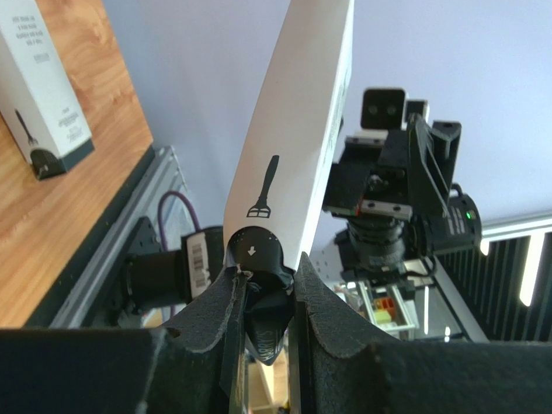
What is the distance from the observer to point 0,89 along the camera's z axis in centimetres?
27.3

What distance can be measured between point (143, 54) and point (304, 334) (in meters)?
0.608

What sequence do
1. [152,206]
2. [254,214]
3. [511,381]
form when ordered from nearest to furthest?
[511,381], [254,214], [152,206]

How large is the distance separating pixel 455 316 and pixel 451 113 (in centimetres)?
414.1

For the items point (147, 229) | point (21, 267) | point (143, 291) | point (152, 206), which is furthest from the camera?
point (152, 206)

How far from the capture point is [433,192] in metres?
0.253

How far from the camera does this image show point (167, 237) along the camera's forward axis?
56.4 cm

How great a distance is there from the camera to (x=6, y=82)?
270 mm

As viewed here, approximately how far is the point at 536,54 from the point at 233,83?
478 mm

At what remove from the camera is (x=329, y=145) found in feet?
0.493

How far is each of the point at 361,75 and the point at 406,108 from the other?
26.0 cm

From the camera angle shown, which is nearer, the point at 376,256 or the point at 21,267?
the point at 21,267

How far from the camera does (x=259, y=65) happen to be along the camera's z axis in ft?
1.967

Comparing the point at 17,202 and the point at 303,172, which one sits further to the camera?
the point at 17,202

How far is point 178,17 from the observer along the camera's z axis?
560 mm

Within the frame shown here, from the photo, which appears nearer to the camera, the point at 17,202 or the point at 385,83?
the point at 17,202

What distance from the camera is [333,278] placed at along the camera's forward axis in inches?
20.17

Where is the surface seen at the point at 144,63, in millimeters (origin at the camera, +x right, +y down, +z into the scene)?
(-206, -223, 589)

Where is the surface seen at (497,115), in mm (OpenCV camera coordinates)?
(376, -155, 646)

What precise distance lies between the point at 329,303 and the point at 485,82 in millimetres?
660

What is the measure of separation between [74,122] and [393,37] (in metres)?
0.479

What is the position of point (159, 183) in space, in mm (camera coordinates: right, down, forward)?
(-178, -36, 578)

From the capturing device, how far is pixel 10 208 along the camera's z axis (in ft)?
0.908
